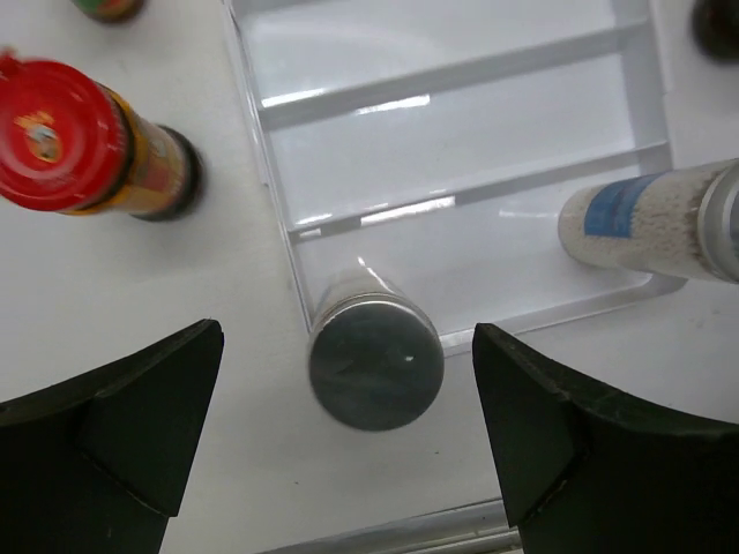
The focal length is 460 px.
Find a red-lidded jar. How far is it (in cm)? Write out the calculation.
Position in the image: (81, 155)
Edges: (94, 212), (103, 86)
Size in pixels = √((103 − 94)² + (212 − 86)²) = 126 px
True size ≈ 5.6 cm
Distance = focal length × true size ÷ size in pixels = 460 × 5.6 ÷ 126 = 20.4 cm
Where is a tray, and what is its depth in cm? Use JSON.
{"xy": [427, 132], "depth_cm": 32.5}
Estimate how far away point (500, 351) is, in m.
0.119
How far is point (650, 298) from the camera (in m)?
0.345
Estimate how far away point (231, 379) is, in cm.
34.5
